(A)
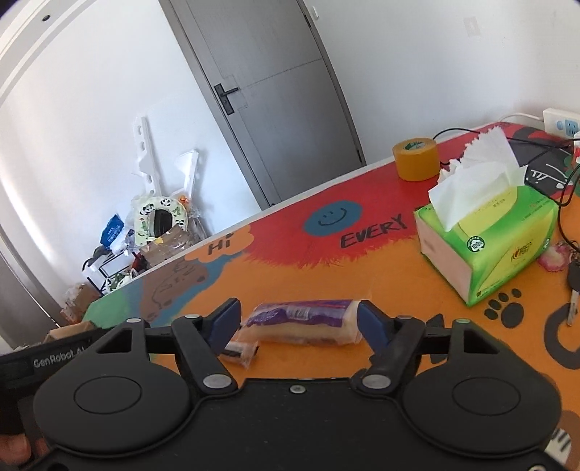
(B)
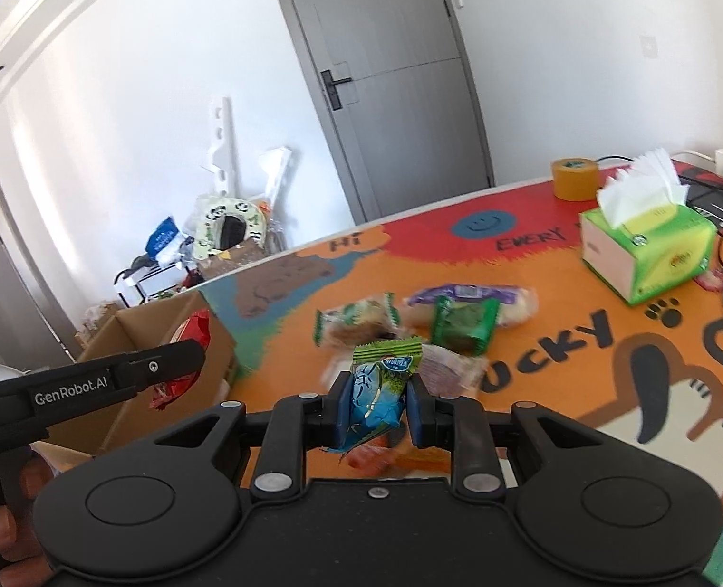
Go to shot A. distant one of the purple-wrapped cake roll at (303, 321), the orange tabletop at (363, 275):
The orange tabletop.
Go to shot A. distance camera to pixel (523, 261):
7.5 in.
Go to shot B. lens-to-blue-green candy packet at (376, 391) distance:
5.0 in.
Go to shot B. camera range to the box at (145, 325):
14.3 in.
